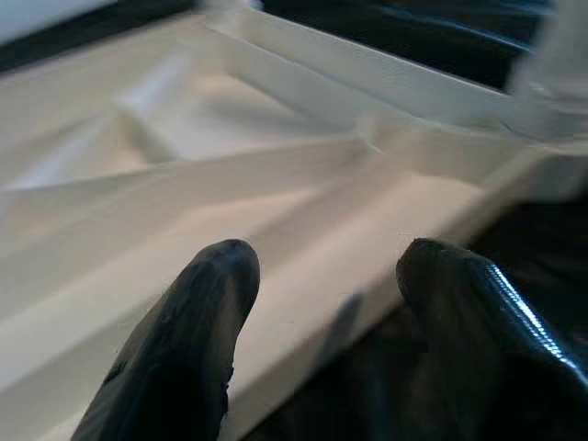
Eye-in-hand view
How far is the point at (132,186) from where the picture was taken? (in millimeters) 185
How far away does the point at (406,201) sit from the point where this was shot? (in millimeters) 167
How far from the camera would you say the point at (90,288) is? (in millimeters) 163
the depth at the point at (520,171)? (in millimeters) 165
What's the depth to the point at (550,267)? (in millimeters) 157
Guess how far the point at (208,207) is from the lens. (in millimeters) 183
Say the depth of the point at (357,221). (in millimeters) 160
